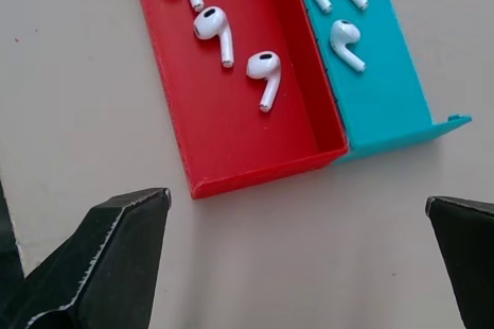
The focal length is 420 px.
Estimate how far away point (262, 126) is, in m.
0.214
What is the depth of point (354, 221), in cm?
21.4
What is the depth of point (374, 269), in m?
0.211
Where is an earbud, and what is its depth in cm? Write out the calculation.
Position in the image: (210, 24)
Edges: (200, 13), (232, 48)
Size in the image = √((232 - 200)² + (48 - 13)²) = 47 px
True size ≈ 2.3 cm
Depth = focal length · true size / size in the image = 420 · 2.3 / 47 = 20.6 cm
